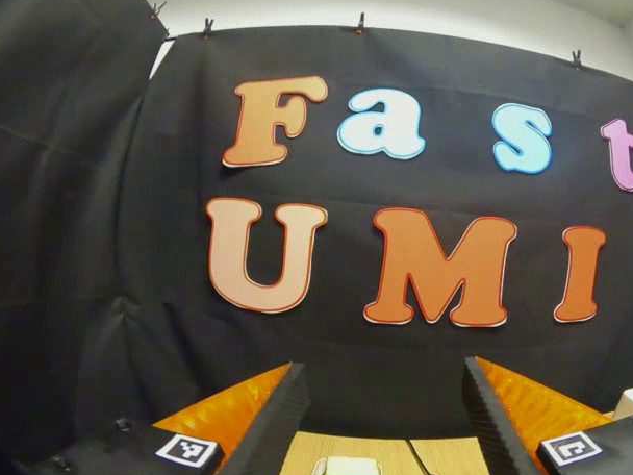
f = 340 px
The camera's distance to the spot at pixel (98, 182) comes out to 71 cm.
The camera's distance to the spot at pixel (421, 173) comes out to 78 cm.
The camera's distance to the spot at pixel (542, 203) comes out to 72 cm.
The camera's distance to the spot at pixel (631, 193) comes out to 67 cm.
The camera's distance to the spot at pixel (580, 130) comes out to 73 cm.
The camera's distance to the spot at pixel (475, 209) comes out to 74 cm.
